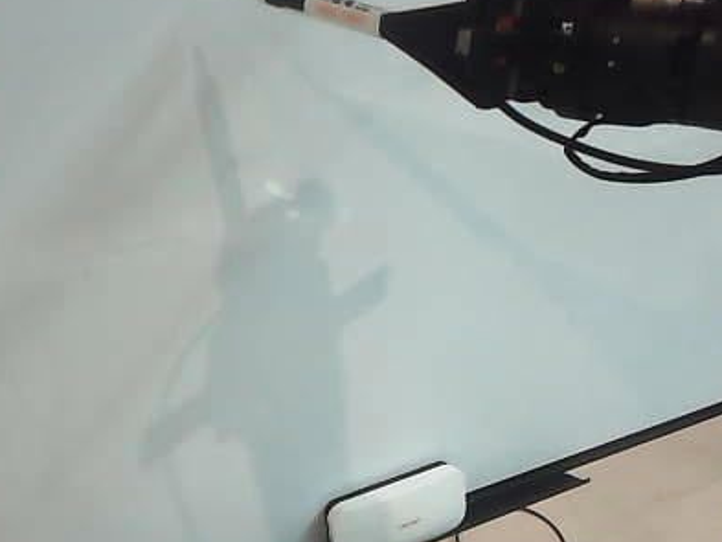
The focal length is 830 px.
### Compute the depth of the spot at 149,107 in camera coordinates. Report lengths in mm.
537 millimeters

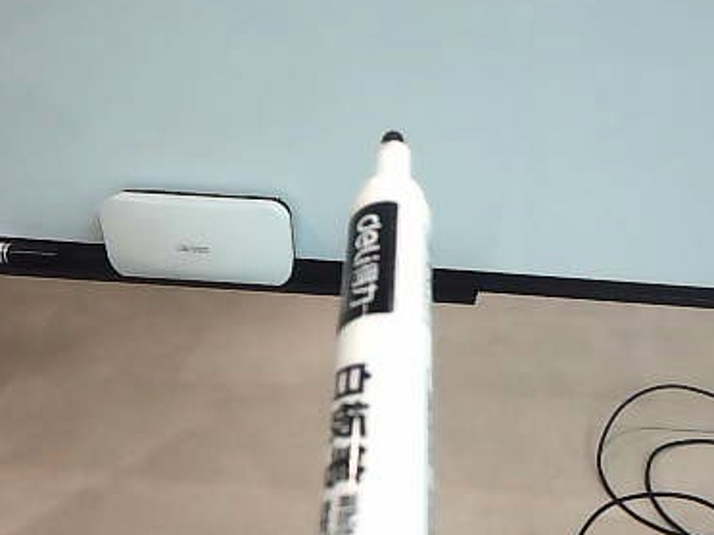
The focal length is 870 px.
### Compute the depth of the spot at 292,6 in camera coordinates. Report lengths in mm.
553 millimeters

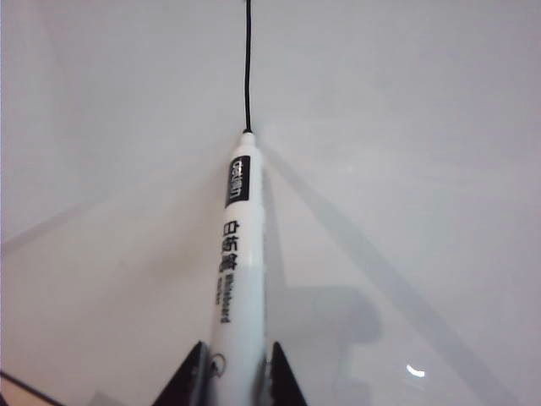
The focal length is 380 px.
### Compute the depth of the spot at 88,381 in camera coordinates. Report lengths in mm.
421 millimeters

